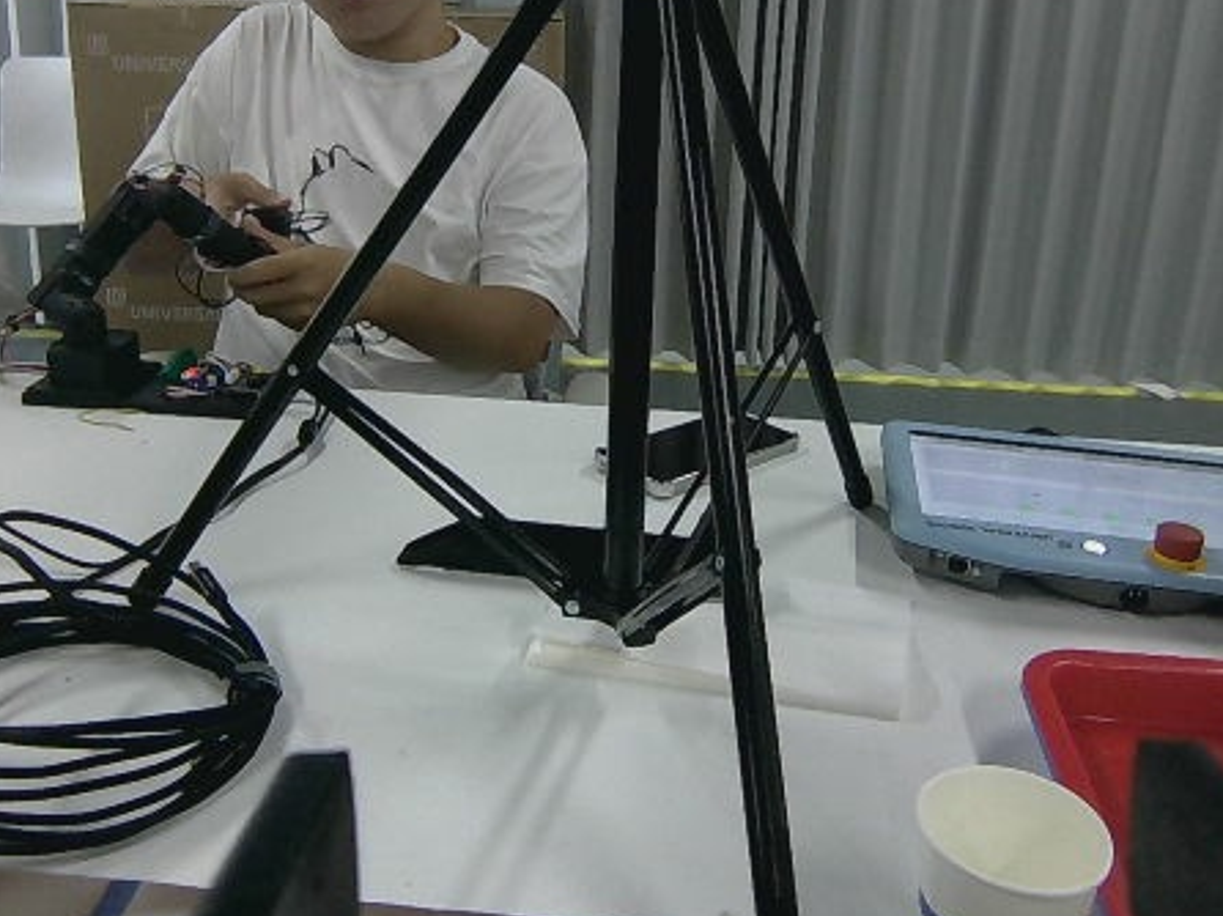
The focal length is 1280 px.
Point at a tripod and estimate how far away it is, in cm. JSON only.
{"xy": [621, 577], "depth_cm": 69.8}
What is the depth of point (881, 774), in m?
0.64
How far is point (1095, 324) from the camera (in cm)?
340.3
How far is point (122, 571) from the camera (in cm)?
79.9
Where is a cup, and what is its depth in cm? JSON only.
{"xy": [1010, 848], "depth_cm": 47.4}
